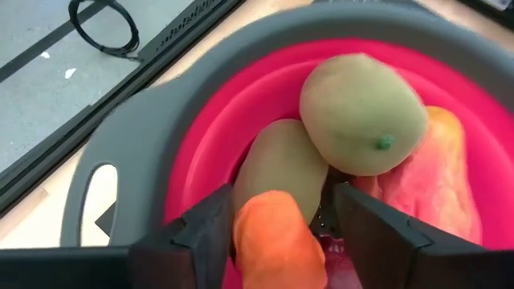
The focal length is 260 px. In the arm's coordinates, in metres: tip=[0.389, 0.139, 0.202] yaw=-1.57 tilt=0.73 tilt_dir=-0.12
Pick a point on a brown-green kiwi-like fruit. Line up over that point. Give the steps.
Brown-green kiwi-like fruit: pixel (363, 111)
Spot straight below the gripper: (283, 192)
Gap right in the picture ~ 0.028 m
Gap up in the picture ~ 0.026 m
Picture right, in the arm's axes = (cos(yaw), sin(yaw)) = (cos(-1.57), sin(-1.57)) = (0.001, -1.000)
Picture up, in the arm's axes = (-sin(yaw), cos(yaw)) = (1.000, 0.001)
Move = gap right * picture right + gap up * picture up = 0.028 * (0.001, -1.000) + 0.026 * (1.000, 0.001) = (0.026, -0.028) m
New position = tip + move = (0.389, 0.139) + (0.026, -0.028) = (0.415, 0.111) m
Length of the move = sqrt(0.026**2 + (-0.028)**2) = 0.038 m
Lined up to begin with (within 0.02 m)? 0.038 >= 0.02, so no
